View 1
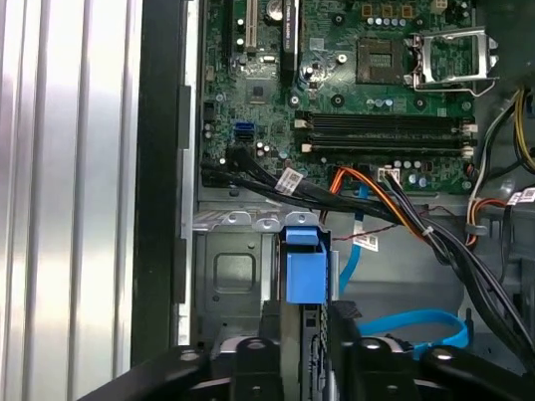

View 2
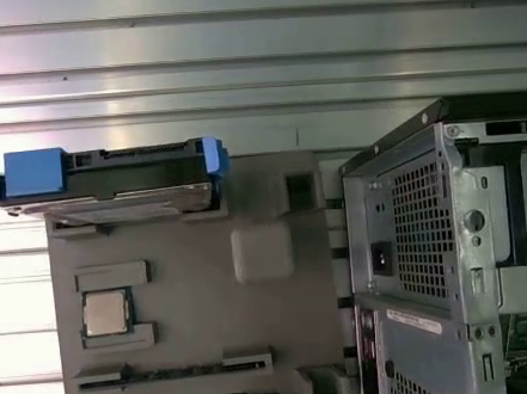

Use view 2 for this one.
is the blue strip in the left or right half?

left

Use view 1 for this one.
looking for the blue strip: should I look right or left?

right

